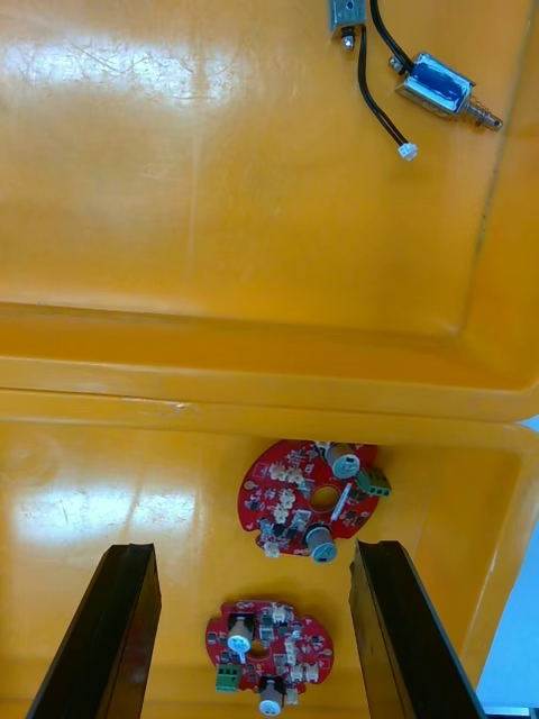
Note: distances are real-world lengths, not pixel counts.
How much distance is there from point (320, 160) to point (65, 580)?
0.31 metres

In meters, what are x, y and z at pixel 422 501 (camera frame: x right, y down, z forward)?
(0.106, 0.099, 0.284)

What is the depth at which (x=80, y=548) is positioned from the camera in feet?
0.94

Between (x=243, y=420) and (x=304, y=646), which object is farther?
(x=304, y=646)

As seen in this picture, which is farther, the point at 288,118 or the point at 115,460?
the point at 115,460

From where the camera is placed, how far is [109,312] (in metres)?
0.24

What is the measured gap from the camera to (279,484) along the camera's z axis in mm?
259

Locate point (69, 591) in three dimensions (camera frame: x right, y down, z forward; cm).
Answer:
(-12.9, 16.6, 29.7)

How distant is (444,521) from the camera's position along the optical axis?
0.27 meters

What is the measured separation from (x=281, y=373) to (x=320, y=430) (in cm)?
3.2

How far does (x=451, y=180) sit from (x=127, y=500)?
0.858ft

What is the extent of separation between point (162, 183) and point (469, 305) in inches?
6.93

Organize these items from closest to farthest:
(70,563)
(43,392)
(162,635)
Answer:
(43,392) → (70,563) → (162,635)

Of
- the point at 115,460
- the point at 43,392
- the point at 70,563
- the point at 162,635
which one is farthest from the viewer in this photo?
the point at 162,635

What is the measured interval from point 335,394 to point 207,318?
8.8 cm

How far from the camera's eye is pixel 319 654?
30.3 centimetres

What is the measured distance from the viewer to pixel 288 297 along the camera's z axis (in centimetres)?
24.0

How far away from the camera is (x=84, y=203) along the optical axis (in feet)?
0.73

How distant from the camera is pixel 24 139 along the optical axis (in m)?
0.21

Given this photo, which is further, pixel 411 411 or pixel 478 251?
pixel 478 251

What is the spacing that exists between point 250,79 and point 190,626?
0.34 m

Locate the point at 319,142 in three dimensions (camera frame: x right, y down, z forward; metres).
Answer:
(0.030, -0.102, 0.216)

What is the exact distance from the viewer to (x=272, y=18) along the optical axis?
0.654 ft
